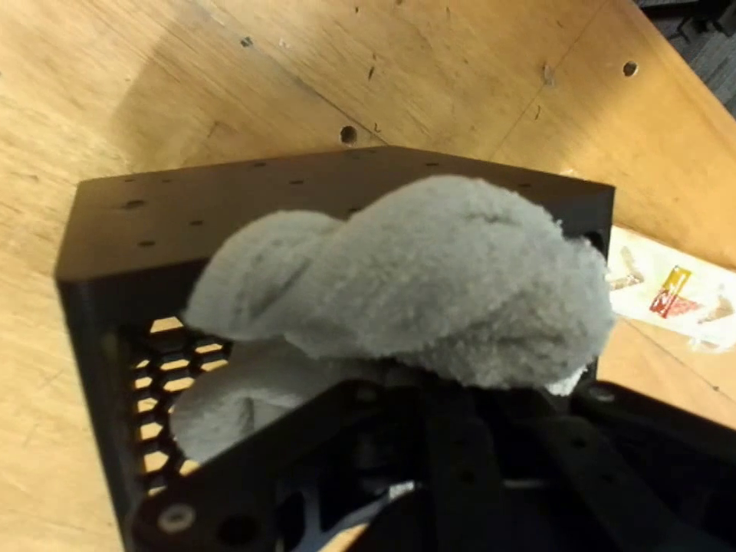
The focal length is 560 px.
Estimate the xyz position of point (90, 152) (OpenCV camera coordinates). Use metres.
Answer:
(-0.136, -0.061, 0.270)

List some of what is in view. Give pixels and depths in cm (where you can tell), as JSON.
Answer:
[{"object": "towel", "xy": [416, 284], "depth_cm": 11.6}, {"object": "perforated wall", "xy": [163, 399]}]

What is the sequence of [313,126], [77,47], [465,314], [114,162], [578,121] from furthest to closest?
1. [578,121]
2. [313,126]
3. [114,162]
4. [77,47]
5. [465,314]

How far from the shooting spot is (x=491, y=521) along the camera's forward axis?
77 millimetres

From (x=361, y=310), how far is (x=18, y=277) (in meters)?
0.242

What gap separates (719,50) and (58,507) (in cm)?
167.4

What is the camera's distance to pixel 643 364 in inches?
17.44

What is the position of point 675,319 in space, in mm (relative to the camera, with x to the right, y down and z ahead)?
(217, 31, 408)

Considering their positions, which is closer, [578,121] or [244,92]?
[244,92]

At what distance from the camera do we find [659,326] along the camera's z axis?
1.334 ft

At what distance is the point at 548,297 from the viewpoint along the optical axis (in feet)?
0.387

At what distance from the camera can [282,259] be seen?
0.122 m

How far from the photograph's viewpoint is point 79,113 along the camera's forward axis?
0.262 meters

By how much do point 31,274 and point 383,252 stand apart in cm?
24.2

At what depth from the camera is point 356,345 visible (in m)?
0.123

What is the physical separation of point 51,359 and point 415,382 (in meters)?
0.256

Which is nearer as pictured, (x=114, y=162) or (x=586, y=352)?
(x=586, y=352)

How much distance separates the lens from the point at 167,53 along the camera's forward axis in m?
0.264
